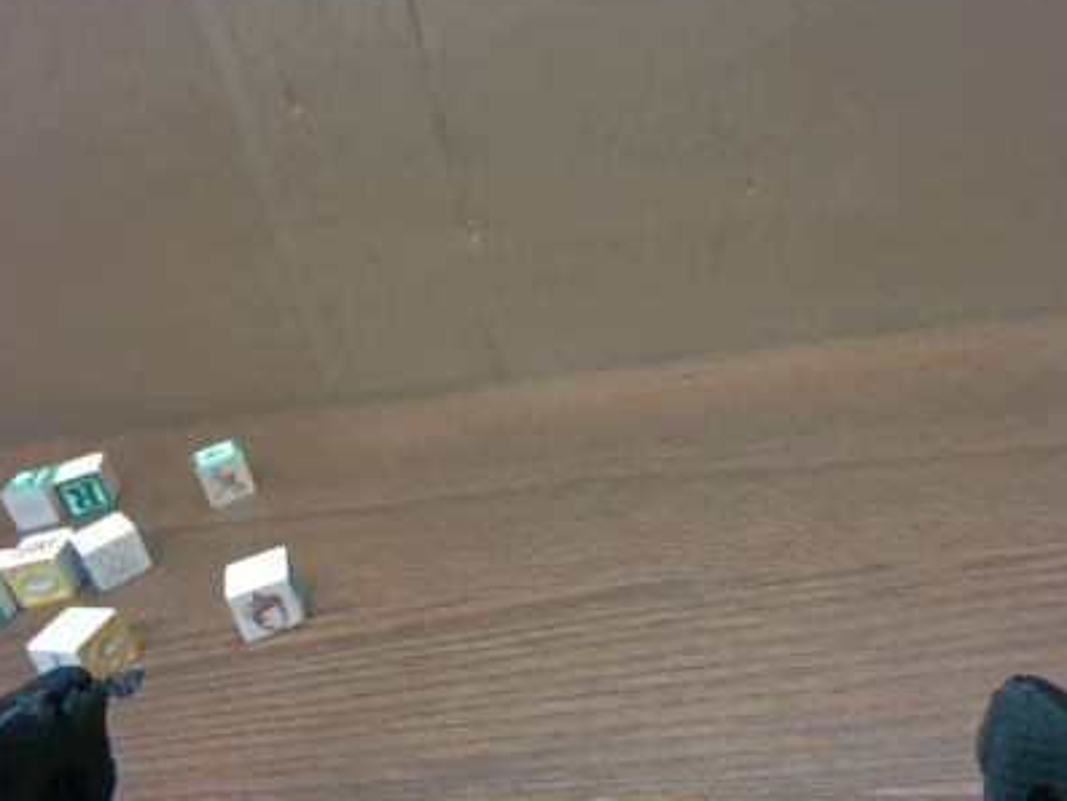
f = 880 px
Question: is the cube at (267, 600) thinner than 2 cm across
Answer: no

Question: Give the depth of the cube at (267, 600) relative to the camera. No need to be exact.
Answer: 0.42 m

